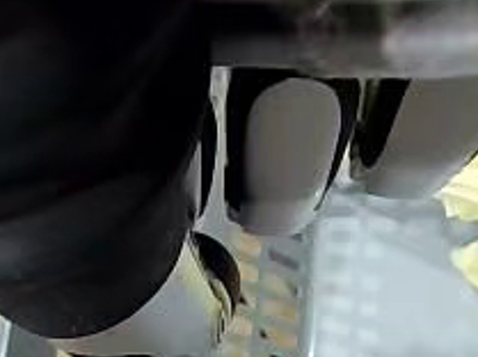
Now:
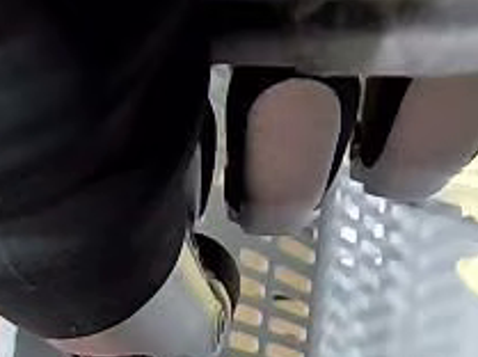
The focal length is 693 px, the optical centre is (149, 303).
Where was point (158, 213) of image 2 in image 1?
on the gripper
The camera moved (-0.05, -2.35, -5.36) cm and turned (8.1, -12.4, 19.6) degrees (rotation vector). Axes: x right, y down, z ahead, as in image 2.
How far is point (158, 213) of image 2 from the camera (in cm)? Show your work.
Same point in image 1: it moves with the camera, so can't triangulate
Depth: about 7.6 cm
